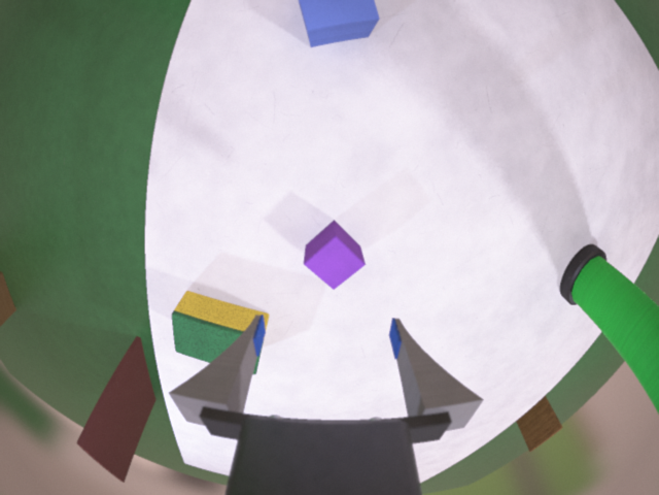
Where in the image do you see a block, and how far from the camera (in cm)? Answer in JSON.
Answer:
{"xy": [338, 20], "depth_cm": 12.3}

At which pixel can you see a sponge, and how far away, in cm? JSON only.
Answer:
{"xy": [209, 326], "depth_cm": 23.0}

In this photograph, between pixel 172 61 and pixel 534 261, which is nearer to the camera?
pixel 172 61

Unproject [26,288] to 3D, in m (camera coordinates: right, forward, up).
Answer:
(-2.227, 1.086, -0.299)

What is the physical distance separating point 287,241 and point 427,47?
0.666ft

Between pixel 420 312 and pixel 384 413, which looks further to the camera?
pixel 384 413

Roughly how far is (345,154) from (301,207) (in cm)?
5.7

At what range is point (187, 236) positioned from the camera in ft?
0.77

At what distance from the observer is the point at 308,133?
0.20m

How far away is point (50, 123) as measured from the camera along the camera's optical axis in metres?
0.67

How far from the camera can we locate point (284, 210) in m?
0.23

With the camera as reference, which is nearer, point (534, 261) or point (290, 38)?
point (290, 38)

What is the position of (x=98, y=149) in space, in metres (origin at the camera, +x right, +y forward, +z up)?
(-0.927, 0.767, 0.394)

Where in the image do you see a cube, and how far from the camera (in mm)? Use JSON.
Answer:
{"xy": [334, 255], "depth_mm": 206}

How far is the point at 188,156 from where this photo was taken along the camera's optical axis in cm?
20.0

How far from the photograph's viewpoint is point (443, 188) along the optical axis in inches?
8.59

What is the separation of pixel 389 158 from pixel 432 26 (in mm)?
120

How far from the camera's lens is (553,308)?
0.29 meters

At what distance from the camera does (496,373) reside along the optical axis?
0.35 meters
